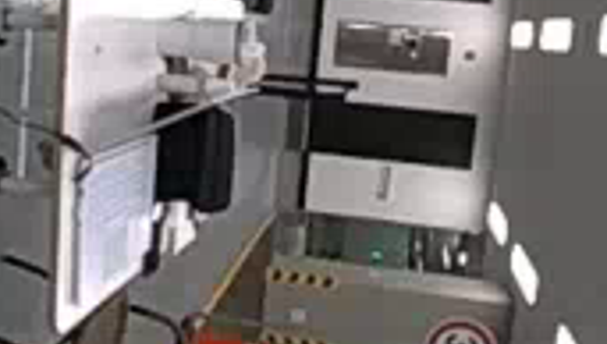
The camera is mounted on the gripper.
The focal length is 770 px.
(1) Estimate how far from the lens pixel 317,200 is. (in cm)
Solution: 1033.9
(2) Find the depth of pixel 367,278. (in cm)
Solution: 833.4
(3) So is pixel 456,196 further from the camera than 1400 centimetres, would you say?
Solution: No.
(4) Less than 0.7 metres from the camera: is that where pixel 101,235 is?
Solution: No.
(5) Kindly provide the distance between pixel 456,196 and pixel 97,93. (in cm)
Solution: 917.3
